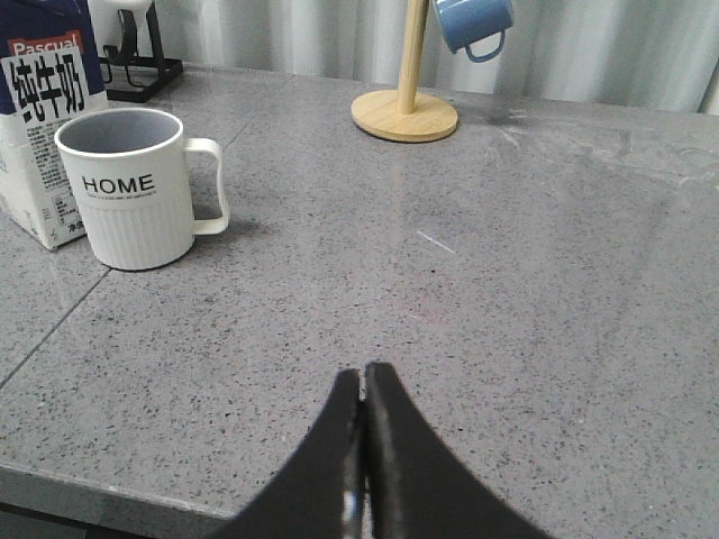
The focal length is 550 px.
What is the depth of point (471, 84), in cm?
79.5
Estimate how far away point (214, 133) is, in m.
0.62
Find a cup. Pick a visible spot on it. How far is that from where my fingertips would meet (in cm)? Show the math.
Where the fingertips would meet: pixel (370, 408), depth ≈ 11.7 cm
Cup: pixel (153, 199), depth ≈ 38.4 cm
Forward = object depth − fingertip depth = 38.4 − 11.7 = 26.7 cm
Right of the fingertips ≈ -14.3 cm
Down from the fingertips ≈ -7.1 cm
Total distance = √(forward² + right² + down²) = √(26.7² + (-14.3)² + (-7.1)²) = 31.1 cm
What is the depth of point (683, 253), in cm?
46.2
